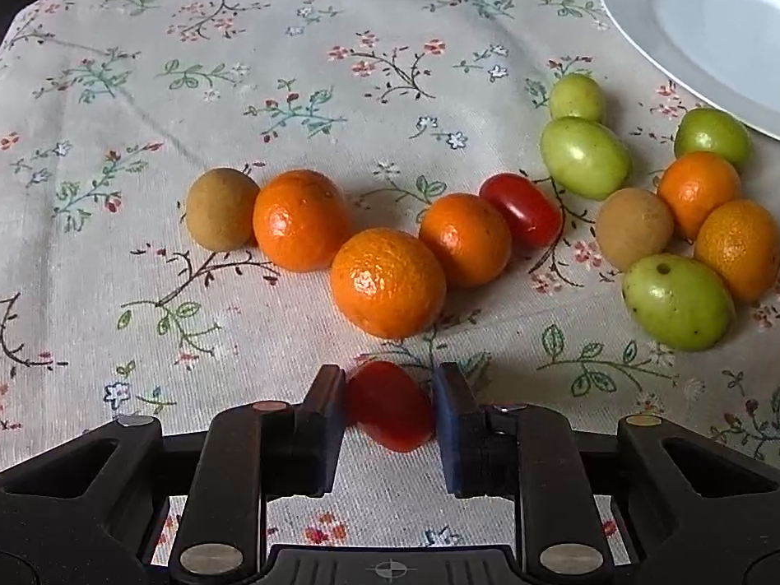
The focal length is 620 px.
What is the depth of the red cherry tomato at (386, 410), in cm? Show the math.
True size ≈ 1.8 cm
Edge pixels: (368, 436), (412, 377)
Size in pixels = √((412 - 368)² + (436 - 377)²) = 74 px
Distance = focal length × true size / size in pixels = 620 × 1.8 / 74 = 15.1 cm
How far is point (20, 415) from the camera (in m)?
0.16
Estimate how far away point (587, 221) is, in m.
0.21
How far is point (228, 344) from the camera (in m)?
0.18
